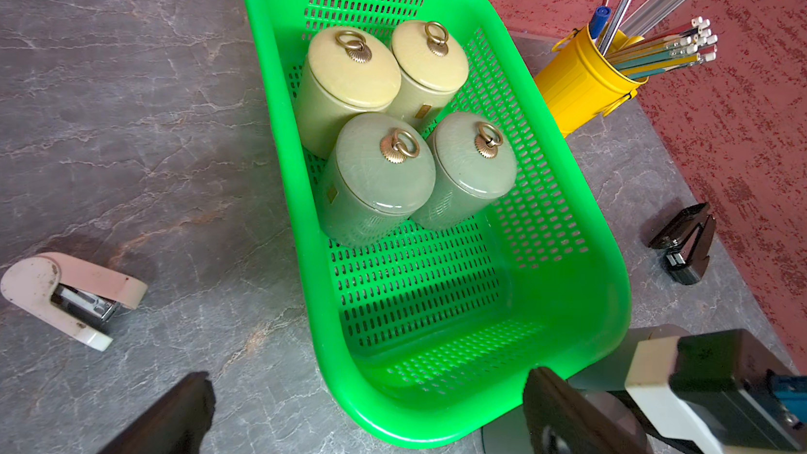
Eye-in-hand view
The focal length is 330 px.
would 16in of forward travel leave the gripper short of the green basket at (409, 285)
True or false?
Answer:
false
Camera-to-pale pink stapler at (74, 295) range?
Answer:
8.0in
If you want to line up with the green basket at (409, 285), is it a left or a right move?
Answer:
right
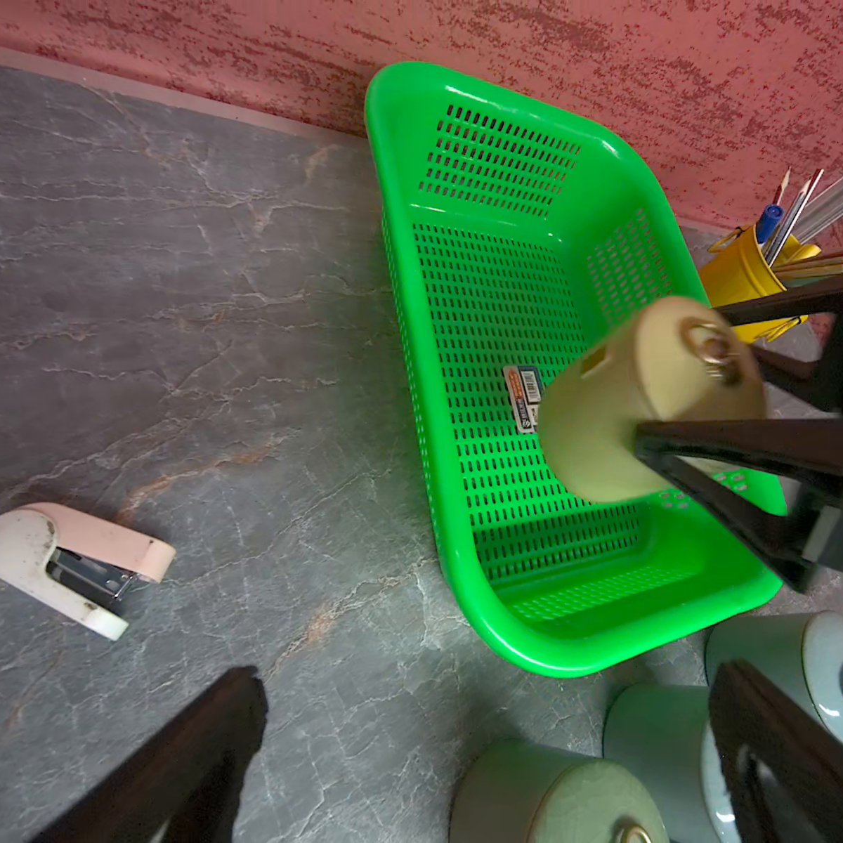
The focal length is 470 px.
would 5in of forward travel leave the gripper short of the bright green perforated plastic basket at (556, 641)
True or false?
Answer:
false
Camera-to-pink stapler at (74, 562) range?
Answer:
8.3in
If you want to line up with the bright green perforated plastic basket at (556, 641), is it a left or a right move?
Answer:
right
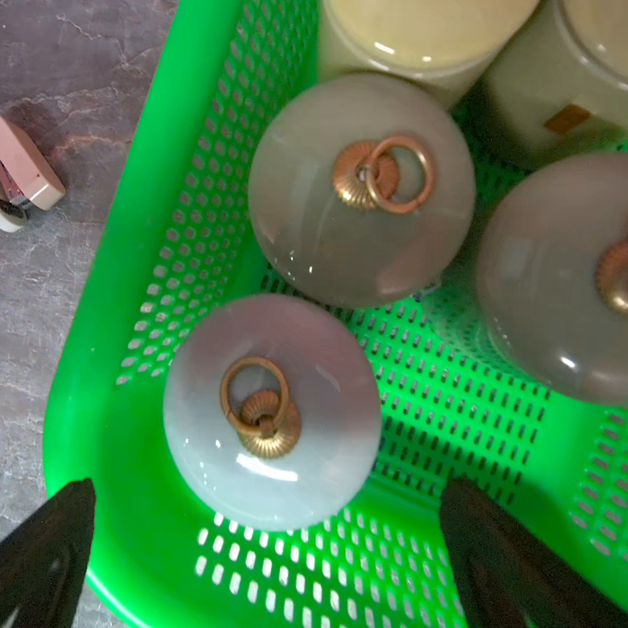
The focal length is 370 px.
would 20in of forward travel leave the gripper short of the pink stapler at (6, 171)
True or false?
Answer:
false
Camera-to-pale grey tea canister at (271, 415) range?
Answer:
5.0in
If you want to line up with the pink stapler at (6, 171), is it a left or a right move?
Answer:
left
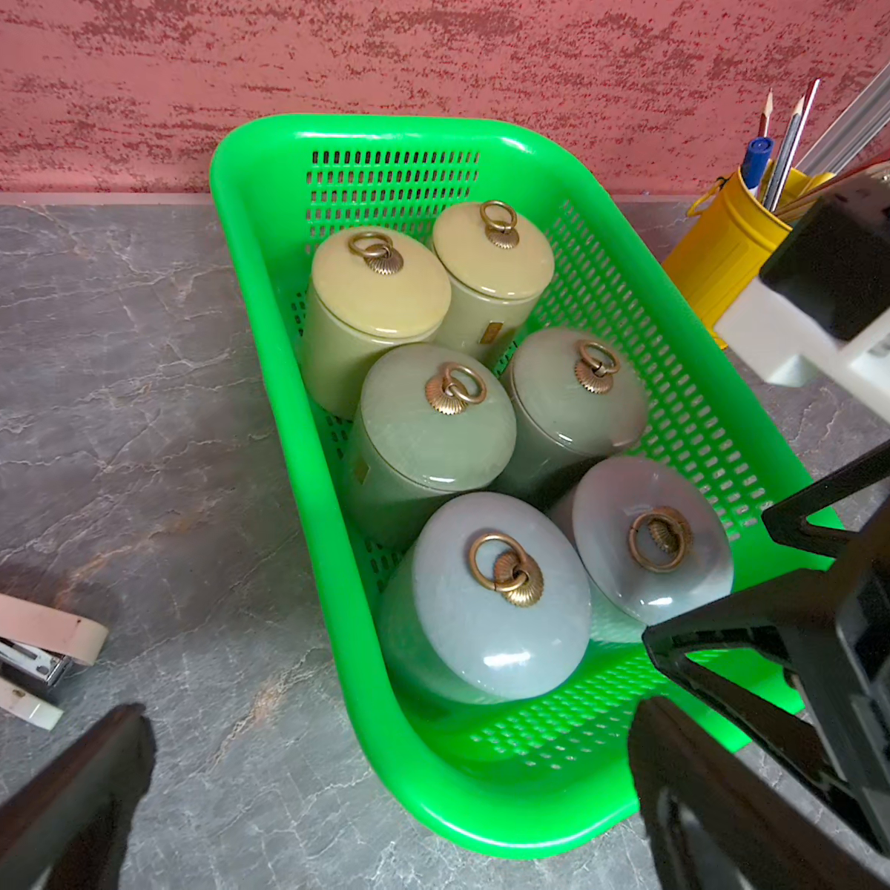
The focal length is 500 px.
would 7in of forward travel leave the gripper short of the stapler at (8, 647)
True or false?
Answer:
false
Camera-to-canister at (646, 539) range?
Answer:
9.0in
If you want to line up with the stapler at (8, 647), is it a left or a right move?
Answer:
left
